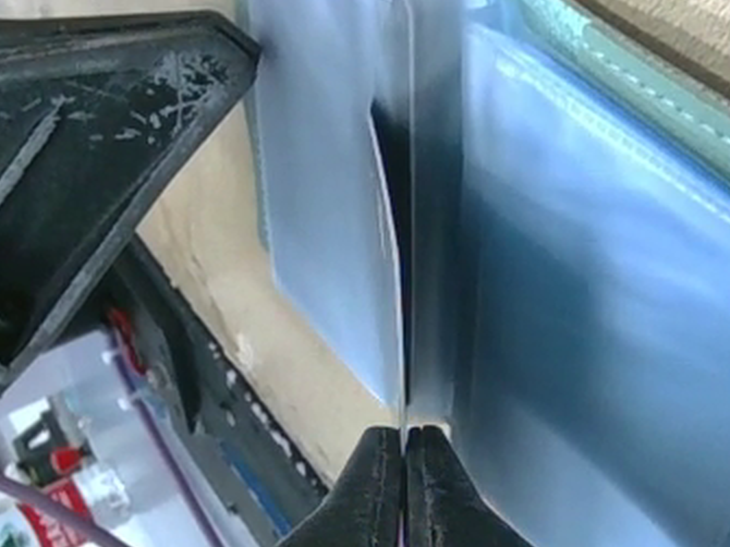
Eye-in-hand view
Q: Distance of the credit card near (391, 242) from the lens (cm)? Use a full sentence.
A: The estimated depth of the credit card near (391, 242) from the camera is 15.7 cm.
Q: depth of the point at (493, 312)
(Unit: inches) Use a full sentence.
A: The camera is separated from the point at (493, 312) by 5.9 in.
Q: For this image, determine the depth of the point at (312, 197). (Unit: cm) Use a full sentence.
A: The range from the camera to the point at (312, 197) is 18.5 cm.
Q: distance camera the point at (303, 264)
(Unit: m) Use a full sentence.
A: From where the picture was taken, the point at (303, 264) is about 0.201 m away.
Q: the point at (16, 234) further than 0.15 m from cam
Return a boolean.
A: true
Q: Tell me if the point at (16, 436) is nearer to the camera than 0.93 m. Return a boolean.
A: false
